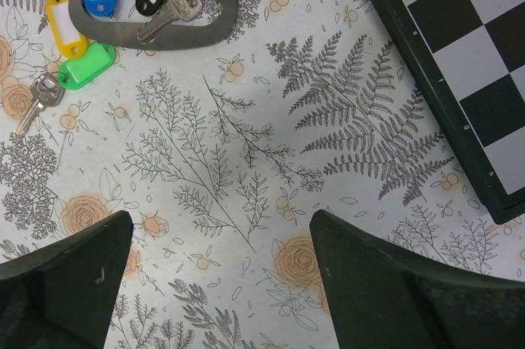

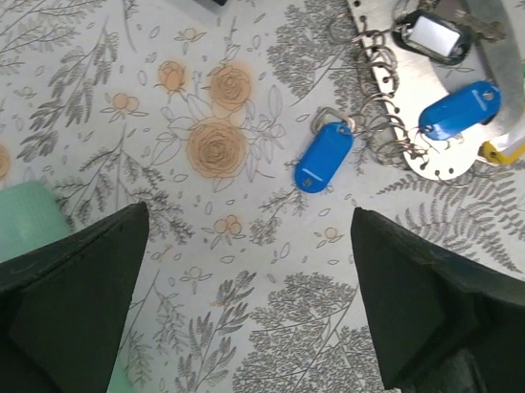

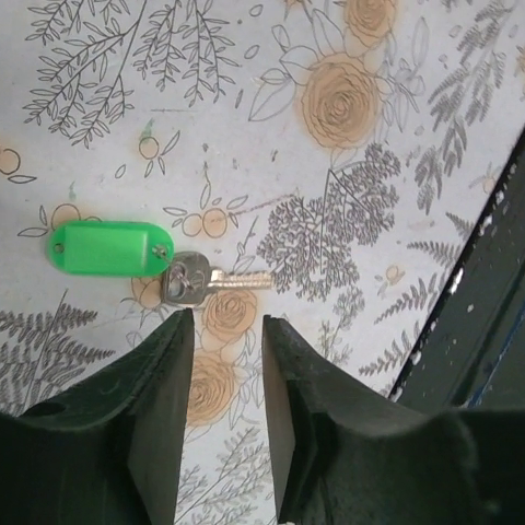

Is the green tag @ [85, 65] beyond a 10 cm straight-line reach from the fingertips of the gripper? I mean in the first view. Yep
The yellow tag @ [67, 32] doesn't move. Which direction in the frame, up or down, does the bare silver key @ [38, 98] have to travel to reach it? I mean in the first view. up
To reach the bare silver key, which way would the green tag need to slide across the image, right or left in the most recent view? right
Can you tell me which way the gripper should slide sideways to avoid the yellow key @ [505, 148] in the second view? left
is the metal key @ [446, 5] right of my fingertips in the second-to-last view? Yep
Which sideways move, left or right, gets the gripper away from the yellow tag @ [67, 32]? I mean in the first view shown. right
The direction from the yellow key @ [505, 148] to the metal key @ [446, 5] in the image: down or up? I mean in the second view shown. up
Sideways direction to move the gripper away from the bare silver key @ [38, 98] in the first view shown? right
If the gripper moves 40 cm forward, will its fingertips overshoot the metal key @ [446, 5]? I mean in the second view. Yep
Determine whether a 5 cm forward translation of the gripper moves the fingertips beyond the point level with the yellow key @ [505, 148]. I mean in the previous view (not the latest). Nope
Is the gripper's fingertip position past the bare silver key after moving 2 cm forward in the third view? Nope
